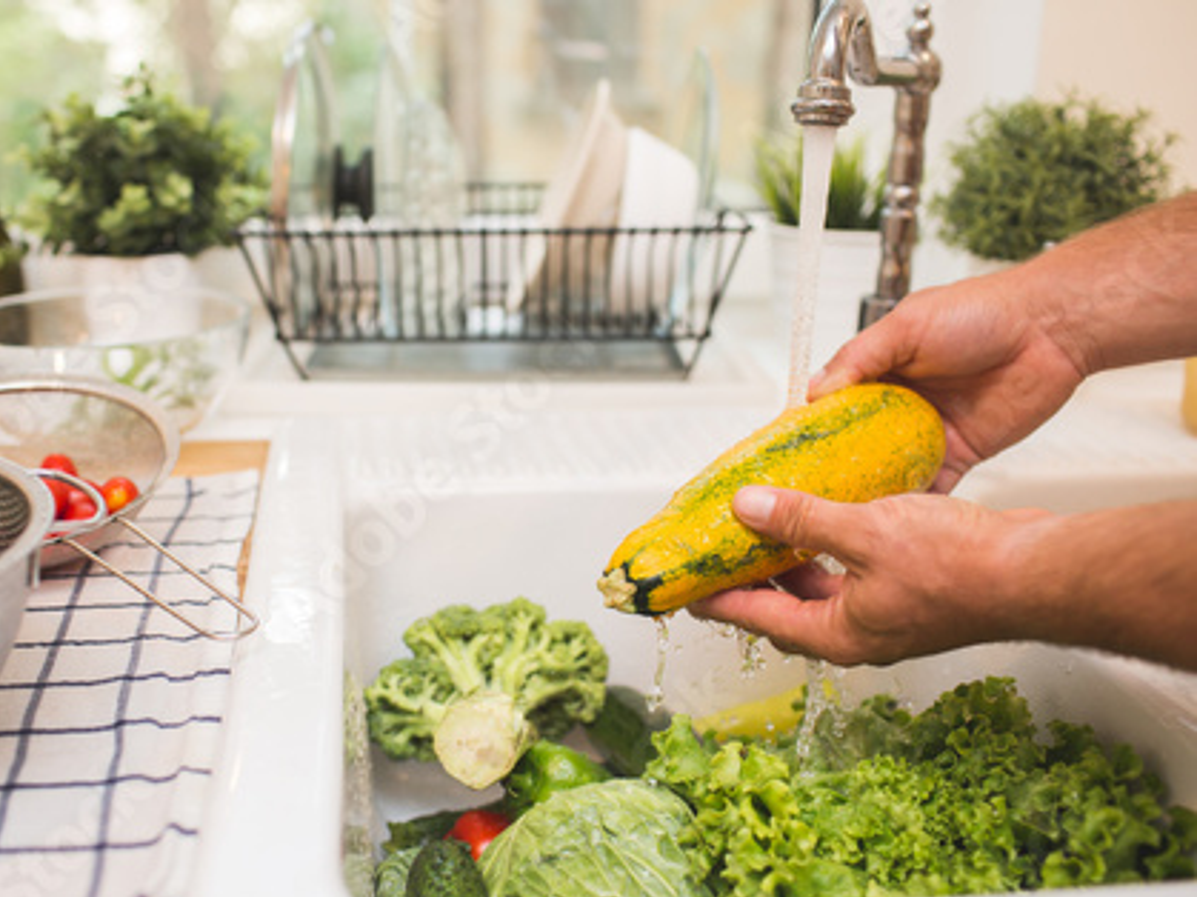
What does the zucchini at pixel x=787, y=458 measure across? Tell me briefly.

0.071 meters wide.

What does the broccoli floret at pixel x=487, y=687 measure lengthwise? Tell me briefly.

Roughly 0.149 meters at its longest.

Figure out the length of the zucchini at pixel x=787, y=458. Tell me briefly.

0.201 meters or so.

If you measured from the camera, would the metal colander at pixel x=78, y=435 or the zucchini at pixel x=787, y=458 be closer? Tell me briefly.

The nearer one is the zucchini.

